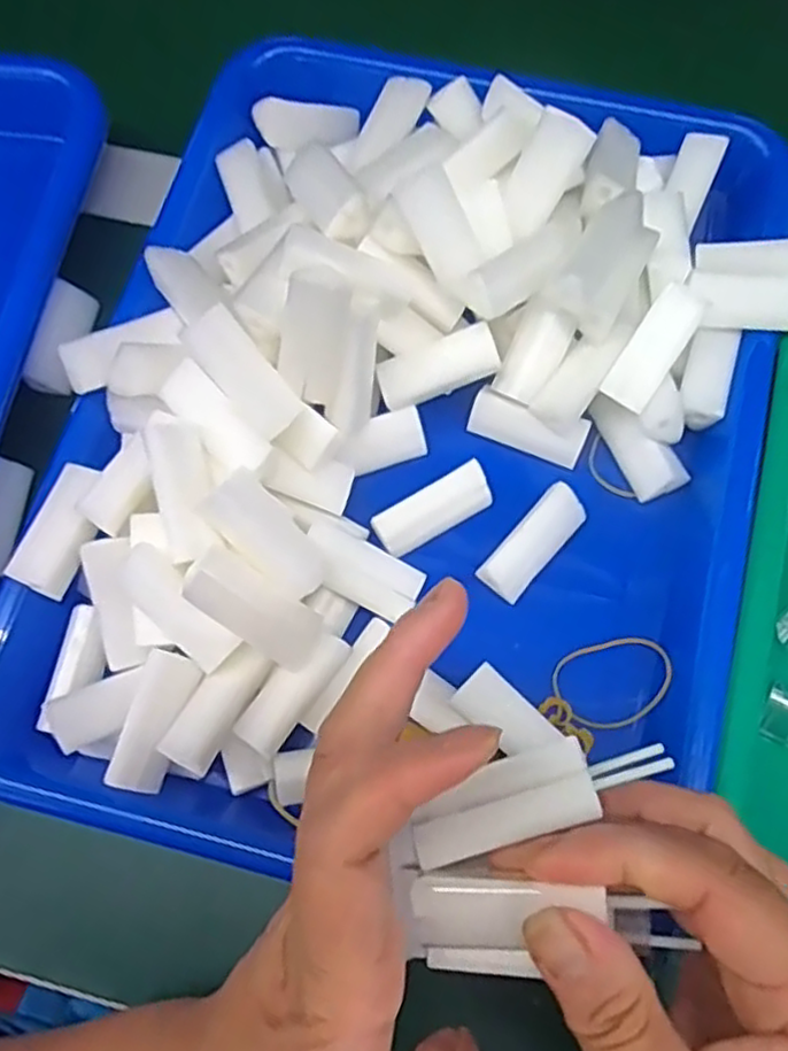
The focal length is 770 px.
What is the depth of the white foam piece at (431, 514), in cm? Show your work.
Edges: (380, 542), (486, 479)
Real size ≈ 4.7 cm
Apparent size = sqrt((486 - 380)^2 + (542 - 479)^2) = 123 px
Depth = focal length * real size / apparent size = 770 * 4.7 / 123 = 29.4 cm
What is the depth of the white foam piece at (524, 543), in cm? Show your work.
Edges: (575, 493), (491, 590)
Real size ≈ 4.8 cm
Apparent size = sqrt((575 - 491)^2 + (590 - 493)^2) = 128 px
Depth = focal length * real size / apparent size = 770 * 4.8 / 128 = 28.9 cm
